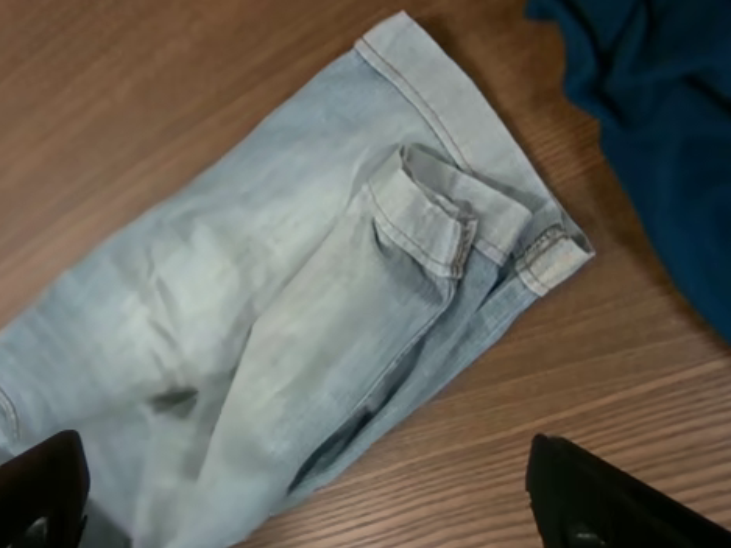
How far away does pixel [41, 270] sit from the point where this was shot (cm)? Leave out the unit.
39.7
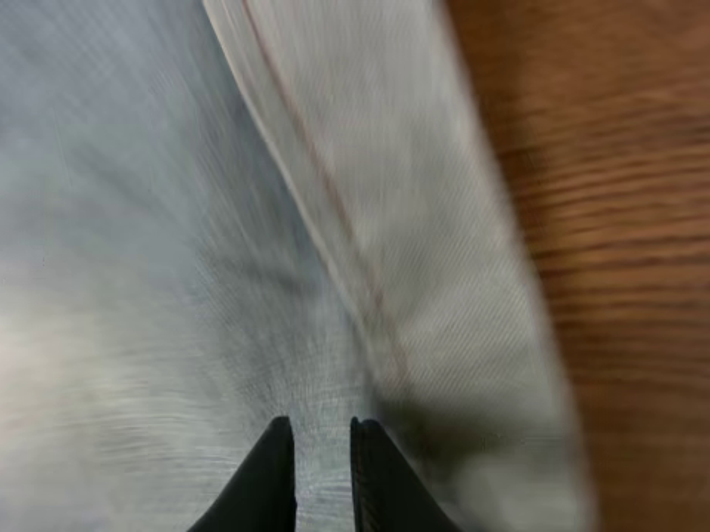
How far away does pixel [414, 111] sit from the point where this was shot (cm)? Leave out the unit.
9.7
